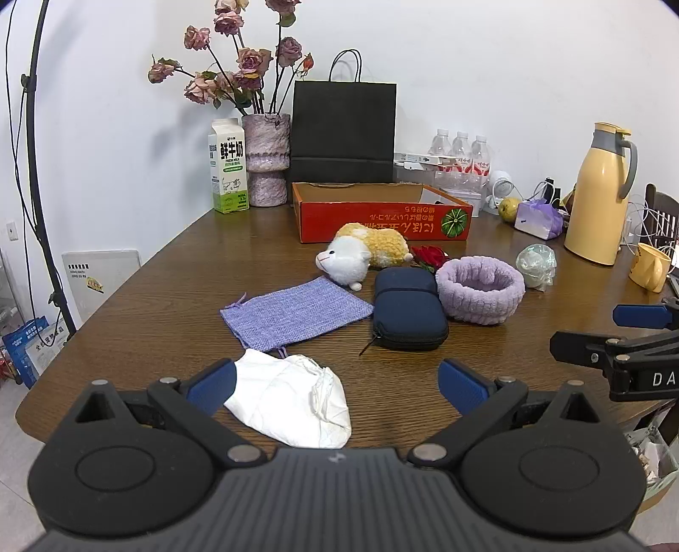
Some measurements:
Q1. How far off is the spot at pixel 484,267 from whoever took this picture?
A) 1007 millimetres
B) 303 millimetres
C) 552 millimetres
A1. B) 303 millimetres

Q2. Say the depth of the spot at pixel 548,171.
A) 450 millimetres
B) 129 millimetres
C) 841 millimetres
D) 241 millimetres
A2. C) 841 millimetres

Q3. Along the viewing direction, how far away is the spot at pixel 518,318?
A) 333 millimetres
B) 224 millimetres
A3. A) 333 millimetres

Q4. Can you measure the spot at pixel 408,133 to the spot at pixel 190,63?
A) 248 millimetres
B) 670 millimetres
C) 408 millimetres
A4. B) 670 millimetres

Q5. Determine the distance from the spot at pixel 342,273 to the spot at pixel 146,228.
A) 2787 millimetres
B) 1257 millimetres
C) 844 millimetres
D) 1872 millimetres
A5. C) 844 millimetres

